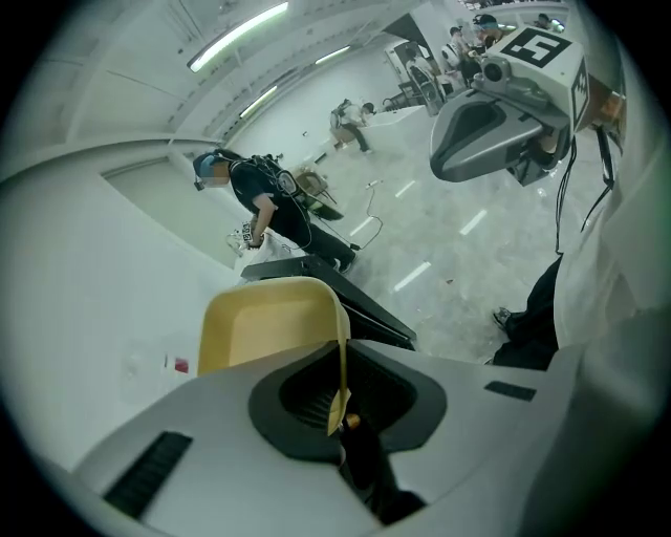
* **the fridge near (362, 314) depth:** 18 in
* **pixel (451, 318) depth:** 36 in
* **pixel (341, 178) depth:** 117 in
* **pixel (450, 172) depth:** 4 in
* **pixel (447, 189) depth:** 56 in
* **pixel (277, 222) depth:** 41 in
